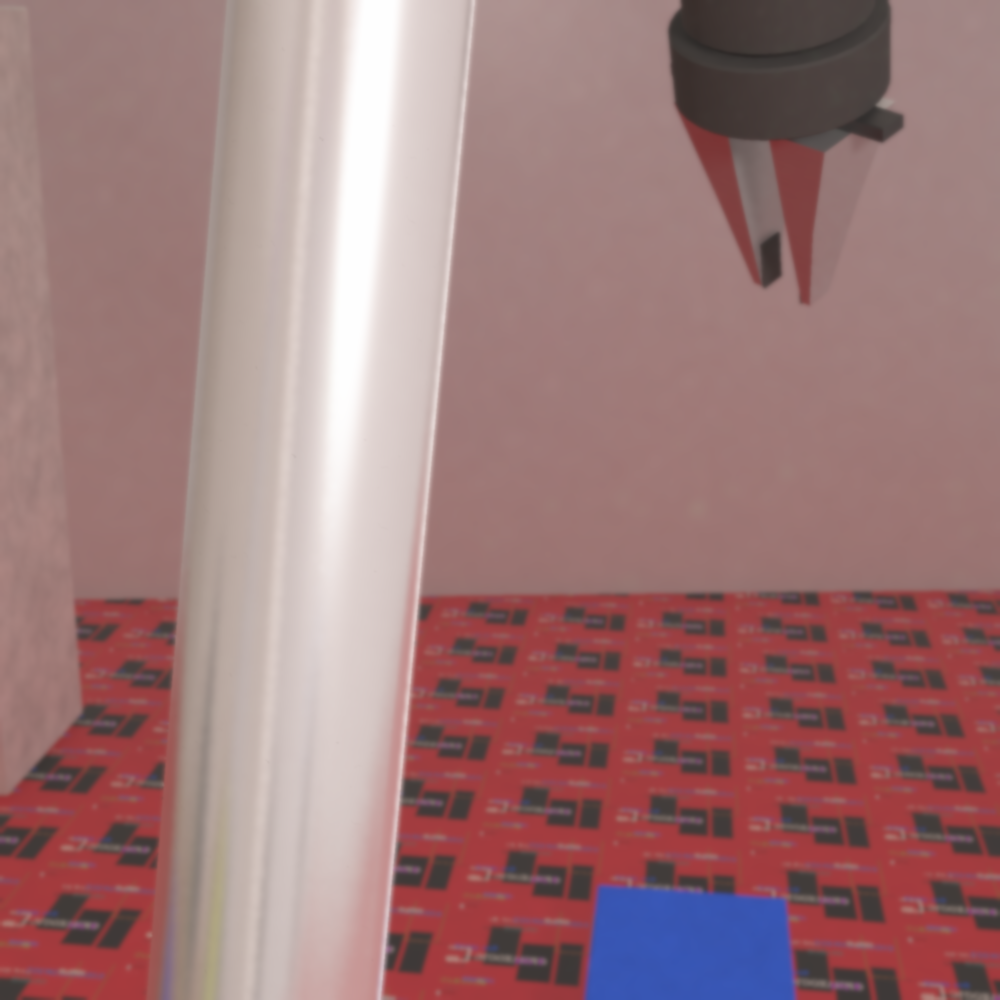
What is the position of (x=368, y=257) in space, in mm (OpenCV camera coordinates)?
(-21, -39, 250)

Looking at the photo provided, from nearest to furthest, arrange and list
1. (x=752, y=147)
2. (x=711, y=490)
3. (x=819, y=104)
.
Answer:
(x=819, y=104), (x=752, y=147), (x=711, y=490)

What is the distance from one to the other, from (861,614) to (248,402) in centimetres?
321.0

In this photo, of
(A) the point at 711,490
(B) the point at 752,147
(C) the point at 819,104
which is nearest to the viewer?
(C) the point at 819,104

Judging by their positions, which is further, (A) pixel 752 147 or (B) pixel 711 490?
(B) pixel 711 490

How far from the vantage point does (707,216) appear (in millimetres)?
3216

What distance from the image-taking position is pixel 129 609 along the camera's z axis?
3334 millimetres

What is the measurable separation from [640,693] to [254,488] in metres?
2.727

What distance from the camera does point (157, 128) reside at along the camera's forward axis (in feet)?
10.192

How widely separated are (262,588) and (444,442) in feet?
10.109

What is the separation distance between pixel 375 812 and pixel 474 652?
286.7 centimetres

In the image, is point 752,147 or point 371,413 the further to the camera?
point 752,147

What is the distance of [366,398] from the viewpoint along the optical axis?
253 mm

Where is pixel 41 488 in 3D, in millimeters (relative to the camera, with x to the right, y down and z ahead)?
(-774, -19, 2602)

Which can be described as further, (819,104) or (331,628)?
(819,104)

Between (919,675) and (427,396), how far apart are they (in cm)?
291.2

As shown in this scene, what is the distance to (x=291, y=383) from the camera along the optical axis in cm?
25.0

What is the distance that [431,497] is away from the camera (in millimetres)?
3365

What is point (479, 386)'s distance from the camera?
3298 millimetres

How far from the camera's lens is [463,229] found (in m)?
3.198

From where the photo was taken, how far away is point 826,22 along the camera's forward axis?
1.637 ft

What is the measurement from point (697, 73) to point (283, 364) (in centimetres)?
31.2

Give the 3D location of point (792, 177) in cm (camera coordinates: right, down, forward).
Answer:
(10.3, -11.4, 54.4)
